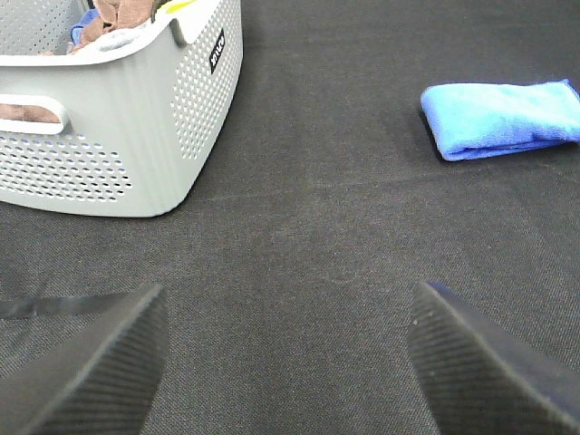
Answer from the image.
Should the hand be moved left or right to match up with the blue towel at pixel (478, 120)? right
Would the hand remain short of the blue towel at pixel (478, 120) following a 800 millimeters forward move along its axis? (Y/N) N
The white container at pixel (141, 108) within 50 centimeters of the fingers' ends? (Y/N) Y
